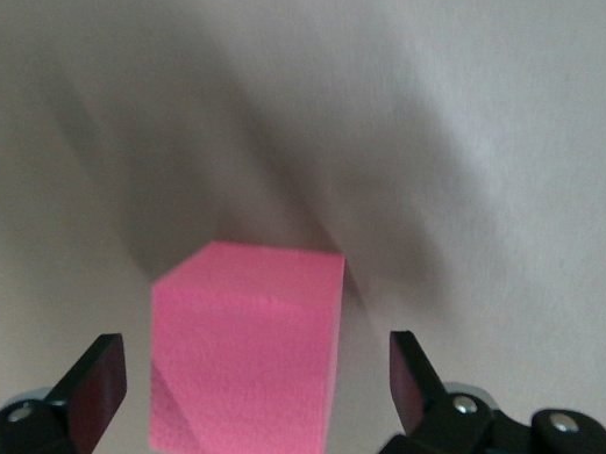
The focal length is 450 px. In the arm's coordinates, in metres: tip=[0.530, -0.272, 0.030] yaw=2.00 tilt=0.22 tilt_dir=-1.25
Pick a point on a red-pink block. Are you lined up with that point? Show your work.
Red-pink block: at (244, 351)
Going straight down, the gripper lands at: (258, 340)
Gap right in the image ≈ 0.003 m
Gap up in the image ≈ 0.009 m (measured parallel to the ground, though from here the point appears below the landing spot)
Image right, in the arm's axes = (cos(yaw), sin(yaw)) = (cos(2.00), sin(2.00)) = (-0.416, 0.909)
Image up, in the arm's axes = (-sin(yaw), cos(yaw)) = (-0.909, -0.416)
Move = gap right × image right + gap up × image up = 0.003 × (-0.416, 0.909) + 0.009 × (-0.909, -0.416) = (-0.009, -0.001) m
New position = tip + move = (0.530, -0.272) + (-0.009, -0.001) = (0.521, -0.273) m
Length of the move = √((-0.009)² + (-0.001)²) = 0.009 m
Lined up (within 0.02 m)? 0.009 < 0.02, so yes
